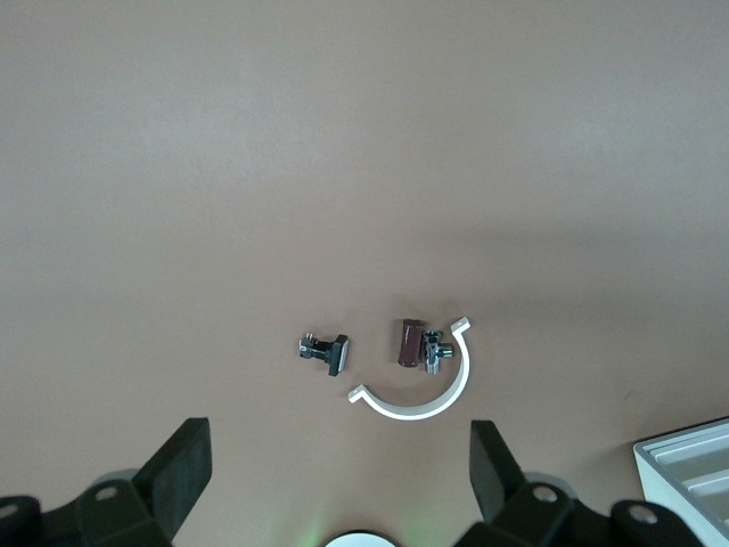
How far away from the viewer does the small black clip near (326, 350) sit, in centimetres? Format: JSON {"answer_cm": 60.6}
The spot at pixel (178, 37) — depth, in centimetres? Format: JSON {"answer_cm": 53.2}
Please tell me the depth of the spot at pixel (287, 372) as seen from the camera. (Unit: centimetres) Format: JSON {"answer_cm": 63.3}
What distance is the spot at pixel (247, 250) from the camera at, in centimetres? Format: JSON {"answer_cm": 59.3}
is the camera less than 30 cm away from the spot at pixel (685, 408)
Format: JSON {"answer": false}
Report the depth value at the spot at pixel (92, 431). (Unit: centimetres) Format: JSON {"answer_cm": 65.7}
